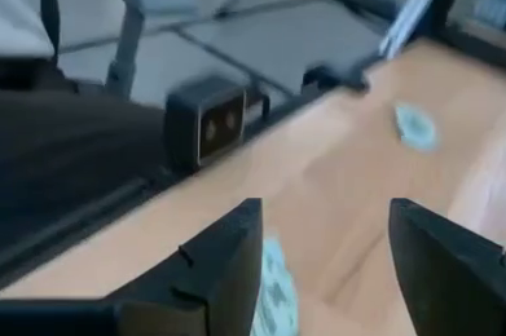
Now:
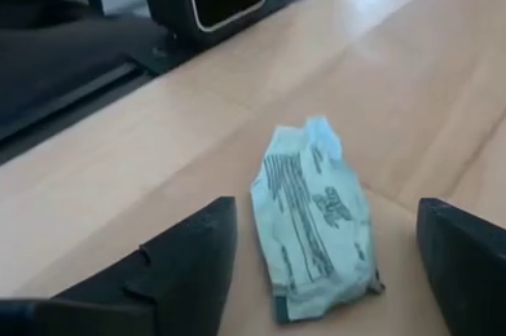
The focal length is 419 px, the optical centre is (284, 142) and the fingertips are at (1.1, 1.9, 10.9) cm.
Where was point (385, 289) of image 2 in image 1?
out of view
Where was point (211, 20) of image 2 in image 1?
[203, 155]
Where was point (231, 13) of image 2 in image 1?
[215, 149]
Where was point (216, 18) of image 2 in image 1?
[206, 154]
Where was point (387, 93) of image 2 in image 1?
[312, 219]
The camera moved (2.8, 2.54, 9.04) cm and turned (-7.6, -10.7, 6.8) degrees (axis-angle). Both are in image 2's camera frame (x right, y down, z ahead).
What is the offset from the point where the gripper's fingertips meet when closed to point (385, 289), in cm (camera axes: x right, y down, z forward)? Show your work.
Match in image 1: out of view, so can't triangulate
Depth by eye ~ 9.8 cm
Right of the camera = (x - centre x) * depth / focal length = (385 - 284) * 9.8 / 419 = 2.4 cm
Down from the camera = (y - centre y) * depth / focal length = (289 - 142) * 9.8 / 419 = 3.4 cm
Offset = (right, down, depth) - fingertips = (2.4, 3.4, 9.8) - (1.1, 1.9, 10.9) = (1.3, 1.5, -1.1) cm
Between the fingers? maybe
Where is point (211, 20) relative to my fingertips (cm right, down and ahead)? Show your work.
Match in image 1: (203, 155)
Lens distortion: small
With the camera's turn undone = (203, 155) rotated by (7.6, 10.7, -6.8) degrees = (281, 104)
Parallax in y = 104 - 20 = 84 px
Pixels from centre = 104 - 142 = -38 px
Depth = (focal length * move down - pixels from centre * move ahead) / parallax = (419 * 2.54 - (-38) * 9.04) / 84 = (1064.26 - (-343.52)) / 84 = 1407.78 / 84 = 16.8 cm
Right of the camera = (x - centre x) * depth / focal length = (211 - 284) * 16.8 / 419 = -2.9 cm
Down from the camera = (y - centre y) * depth / focal length = (20 - 142) * 16.8 / 419 = -4.9 cm
Offset = (right, down, depth) - fingertips = (-2.9, -4.9, 16.8) - (1.1, 1.9, 10.9) = (-4.0, -6.8, 5.9) cm
Between the fingers? no
